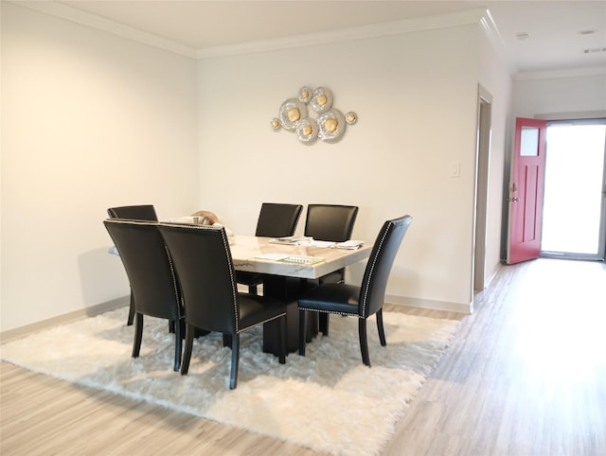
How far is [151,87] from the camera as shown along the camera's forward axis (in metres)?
4.68

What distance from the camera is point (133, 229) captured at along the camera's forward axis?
2738mm

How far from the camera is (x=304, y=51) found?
466 centimetres

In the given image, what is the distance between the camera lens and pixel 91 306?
4.12 meters

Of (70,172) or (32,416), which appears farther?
(70,172)

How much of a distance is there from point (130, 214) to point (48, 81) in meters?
1.20

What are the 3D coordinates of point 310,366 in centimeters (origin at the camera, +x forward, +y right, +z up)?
(292, 4, -86)

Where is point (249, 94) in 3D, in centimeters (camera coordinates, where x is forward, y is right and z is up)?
(504, -57, 143)

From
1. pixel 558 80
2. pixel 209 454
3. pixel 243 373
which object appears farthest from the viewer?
pixel 558 80

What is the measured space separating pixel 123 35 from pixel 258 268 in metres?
2.88

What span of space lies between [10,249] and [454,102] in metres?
3.69

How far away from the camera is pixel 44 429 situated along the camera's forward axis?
2.29 m

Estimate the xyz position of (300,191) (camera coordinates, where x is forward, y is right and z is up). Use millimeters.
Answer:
(4852, -24, 373)

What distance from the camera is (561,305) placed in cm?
443

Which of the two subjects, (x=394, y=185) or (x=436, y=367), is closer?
(x=436, y=367)

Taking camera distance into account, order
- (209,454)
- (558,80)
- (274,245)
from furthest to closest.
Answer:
(558,80) > (274,245) > (209,454)

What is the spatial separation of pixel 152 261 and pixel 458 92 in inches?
112

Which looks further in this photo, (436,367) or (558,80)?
(558,80)

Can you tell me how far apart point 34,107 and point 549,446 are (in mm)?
3968

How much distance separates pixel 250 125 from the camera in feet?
16.6

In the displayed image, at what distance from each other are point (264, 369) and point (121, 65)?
3.11 metres

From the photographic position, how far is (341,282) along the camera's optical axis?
385 centimetres

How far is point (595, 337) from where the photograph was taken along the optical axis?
3.54 m
